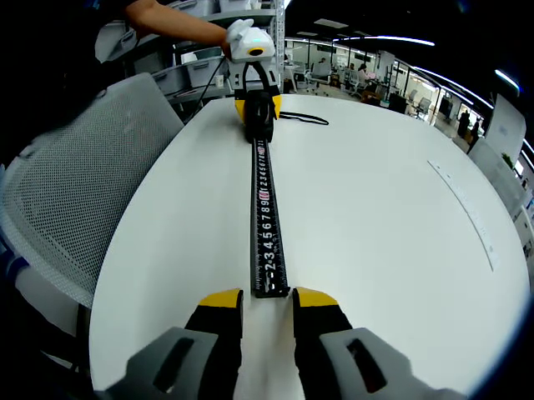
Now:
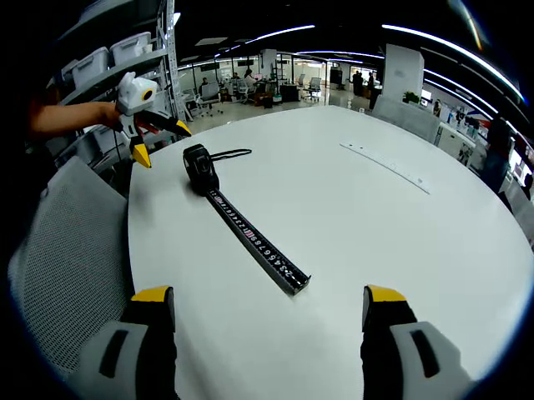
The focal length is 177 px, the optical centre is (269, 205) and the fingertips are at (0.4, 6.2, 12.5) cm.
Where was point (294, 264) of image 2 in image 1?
[285, 260]
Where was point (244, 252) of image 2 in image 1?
[245, 214]
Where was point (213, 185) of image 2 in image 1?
[264, 135]
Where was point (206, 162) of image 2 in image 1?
[265, 107]
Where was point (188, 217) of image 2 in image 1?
[223, 156]
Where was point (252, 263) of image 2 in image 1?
[244, 230]
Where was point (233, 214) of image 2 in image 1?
[264, 169]
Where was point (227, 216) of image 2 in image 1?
[255, 168]
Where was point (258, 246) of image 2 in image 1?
[262, 213]
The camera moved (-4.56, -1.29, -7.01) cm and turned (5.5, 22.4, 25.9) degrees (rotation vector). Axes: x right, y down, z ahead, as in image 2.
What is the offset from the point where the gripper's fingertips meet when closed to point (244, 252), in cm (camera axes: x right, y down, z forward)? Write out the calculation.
Match in image 1: (245, 214)
Lens distortion: small
Without the rotation = (245, 214) rotated by (-5.5, -22.4, -25.9) degrees = (180, 261)
Parallax in x = 180 − 244 = -64 px
Pixels from centre = 180 − 269 = -89 px
Depth = (focal length × move right − pixels from centre × move ahead) ÷ parallax = (177 × (-4.56) − (-89) × (-7.01)) ÷ (-64) = (-807.12 − 623.89) ÷ (-64) = -1431.01 ÷ (-64) = 22.4 cm
Right of the camera ≈ -3.4 cm
Down from the camera ≈ 6.1 cm
Offset = (right, down, depth) − fingertips = (-3.4, 6.1, 22.4) − (0.4, 6.2, 12.5) = (-3.8, -0.1, 9.9) cm
If I closed now, would that point be between the fingertips? no
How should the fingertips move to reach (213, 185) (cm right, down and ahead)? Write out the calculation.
Match in image 1: (264, 135)
Lens distortion: small
Without the rotation = (264, 135) rotated by (-5.5, -22.4, -25.9) degrees = (163, 173)
Parallax in x = 163 − 213 = -50 px
Pixels from centre = 163 − 269 = -106 px
Depth = (focal length × move right − pixels from centre × move ahead) ÷ parallax = (177 × (-4.56) − (-106) × (-7.01)) ÷ (-50) = (-807.12 − 743.06) ÷ (-50) = -1550.18 ÷ (-50) = 31.0 cm
Right of the camera ≈ -10.4 cm
Down from the camera ≈ -3.8 cm
Offset = (right, down, depth) − fingertips = (-10.4, -3.8, 31.0) − (0.4, 6.2, 12.5) = (-10.8, -10.0, 18.5) cm
If I closed now, would that point be between the fingertips? no
